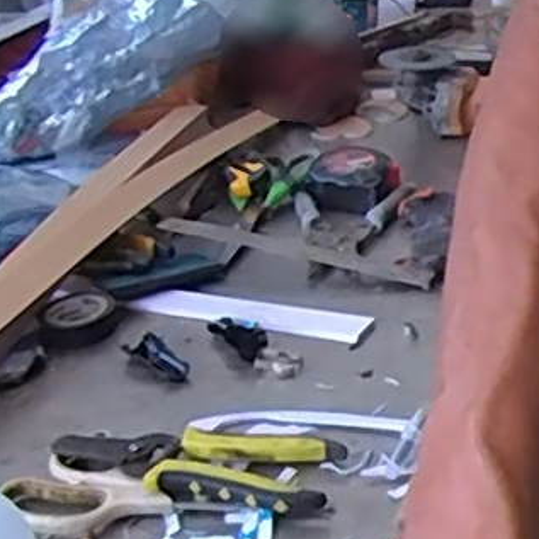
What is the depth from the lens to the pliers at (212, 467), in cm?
57.3
